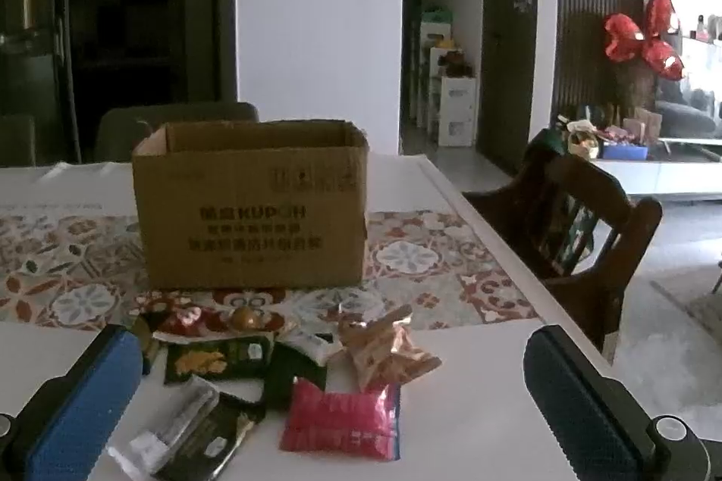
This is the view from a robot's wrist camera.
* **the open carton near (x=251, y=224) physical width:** 9 inches.
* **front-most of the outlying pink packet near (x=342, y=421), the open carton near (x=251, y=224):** The outlying pink packet.
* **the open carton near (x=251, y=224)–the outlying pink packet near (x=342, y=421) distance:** 9 inches.
